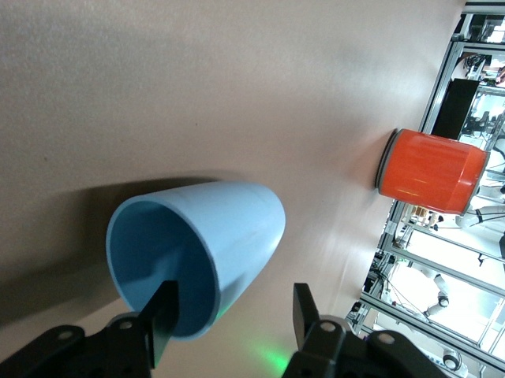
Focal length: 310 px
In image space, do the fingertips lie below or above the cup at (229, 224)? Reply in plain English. In the image, the fingertips are below the cup at (229, 224).
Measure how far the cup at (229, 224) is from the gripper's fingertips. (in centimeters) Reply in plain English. From the end effector fingertips to the cup at (229, 224) it is 4.7 cm.
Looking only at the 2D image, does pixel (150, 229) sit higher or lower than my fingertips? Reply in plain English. Pixel (150, 229) is higher in the 2D image.
